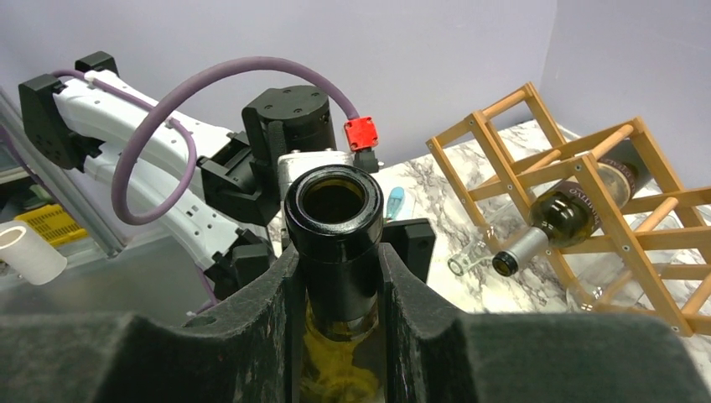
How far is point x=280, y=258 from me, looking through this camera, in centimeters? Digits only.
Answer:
11.7
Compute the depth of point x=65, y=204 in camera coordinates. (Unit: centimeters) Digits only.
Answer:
64.2
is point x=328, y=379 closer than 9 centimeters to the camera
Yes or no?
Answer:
No
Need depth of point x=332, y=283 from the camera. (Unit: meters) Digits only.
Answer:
0.117
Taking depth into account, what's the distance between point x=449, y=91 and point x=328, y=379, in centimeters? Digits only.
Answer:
78.8
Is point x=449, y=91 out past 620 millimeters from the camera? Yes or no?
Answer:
Yes
